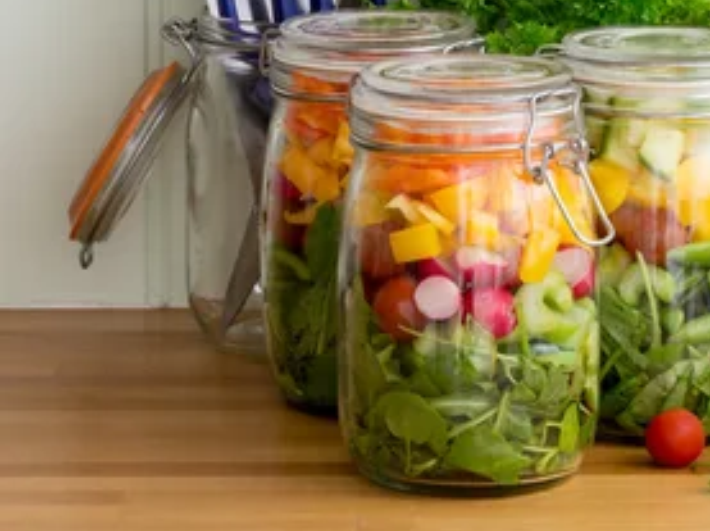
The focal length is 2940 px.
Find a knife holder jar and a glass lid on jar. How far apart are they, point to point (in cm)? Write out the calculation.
Knife holder jar: at (226, 178), depth ≈ 141.4 cm
Glass lid on jar: at (462, 101), depth ≈ 120.2 cm
Offset in the image plane ≈ 12.6 cm
Depth offset = 141.4 − 120.2 = 21.2 cm
Total distance = √(offset in the image plane² + depth offset²) = √(12.6² + 21.2²) = 24.7 cm
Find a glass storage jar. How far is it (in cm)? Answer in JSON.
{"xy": [467, 275], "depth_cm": 118.8}
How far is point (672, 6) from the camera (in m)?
1.361
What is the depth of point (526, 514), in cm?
119.2
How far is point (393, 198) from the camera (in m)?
1.205
